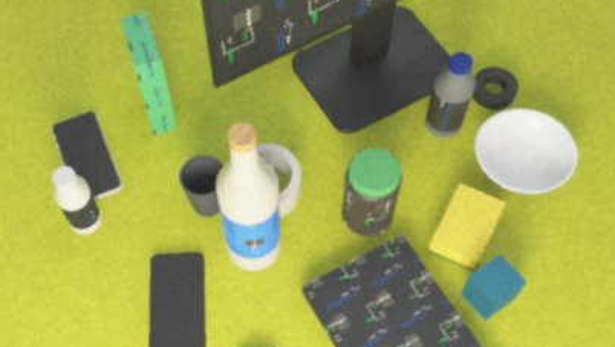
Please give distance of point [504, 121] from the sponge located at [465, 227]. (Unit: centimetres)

18.7 cm

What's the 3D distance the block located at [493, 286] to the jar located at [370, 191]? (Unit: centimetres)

19.6 cm

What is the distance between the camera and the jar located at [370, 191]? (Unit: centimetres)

106.5 cm

